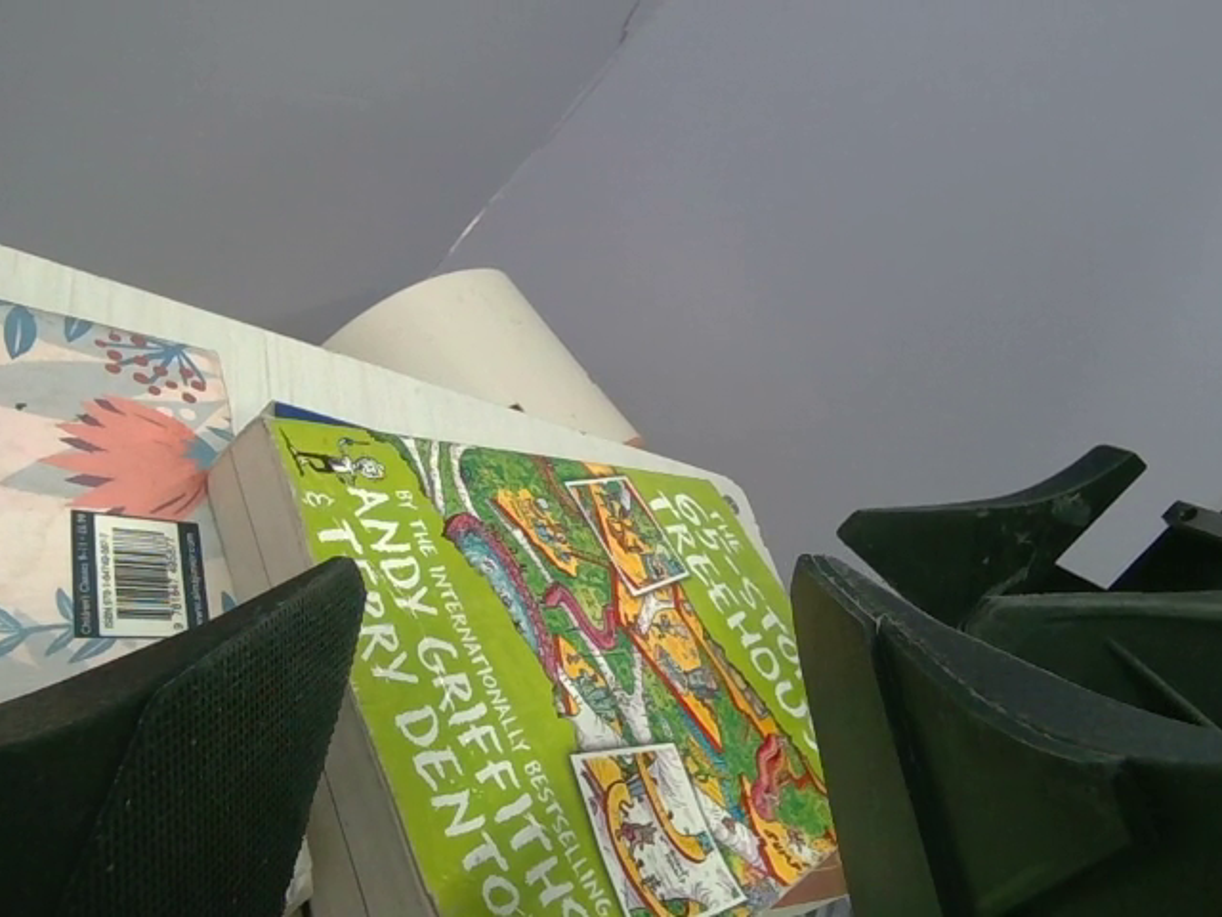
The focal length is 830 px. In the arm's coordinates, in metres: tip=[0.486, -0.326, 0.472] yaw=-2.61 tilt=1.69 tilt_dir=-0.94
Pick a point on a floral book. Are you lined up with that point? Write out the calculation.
Floral book: pixel (575, 763)
Spot straight below the gripper: (461, 662)
Gap right in the image ≈ 0.031 m
Gap up in the image ≈ -0.010 m
Image right, in the arm's axes = (cos(yaw), sin(yaw)) = (cos(-2.61), sin(-2.61)) = (-0.862, -0.507)
Image up, in the arm's axes = (-sin(yaw), cos(yaw)) = (0.507, -0.862)
Move = gap right · image right + gap up · image up = 0.031 · (-0.862, -0.507) + (-0.010) · (0.507, -0.862) = (-0.032, -0.007) m
Goal = tip + move = (0.486, -0.326) + (-0.032, -0.007) = (0.454, -0.333) m
Length of the move = √((-0.032)² + (-0.007)²) = 0.033 m
Lined up (within 0.02 m)? 0.033 ≥ 0.02, so no
